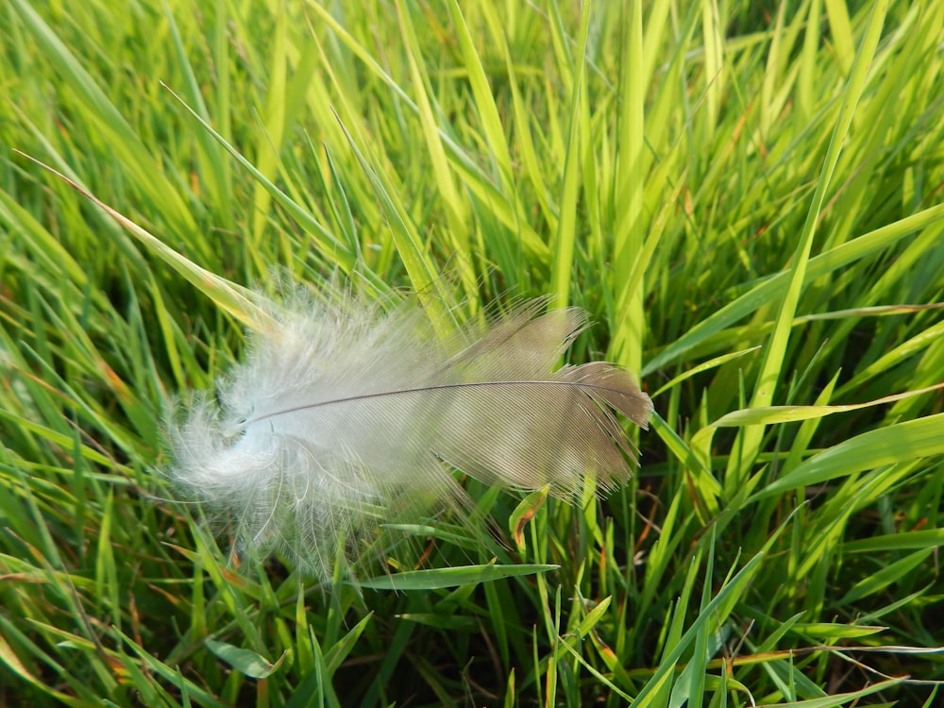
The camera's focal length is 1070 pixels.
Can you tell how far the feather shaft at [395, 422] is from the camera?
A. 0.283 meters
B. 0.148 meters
B
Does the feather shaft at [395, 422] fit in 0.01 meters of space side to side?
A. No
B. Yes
A
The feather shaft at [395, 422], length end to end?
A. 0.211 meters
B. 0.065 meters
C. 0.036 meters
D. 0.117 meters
B
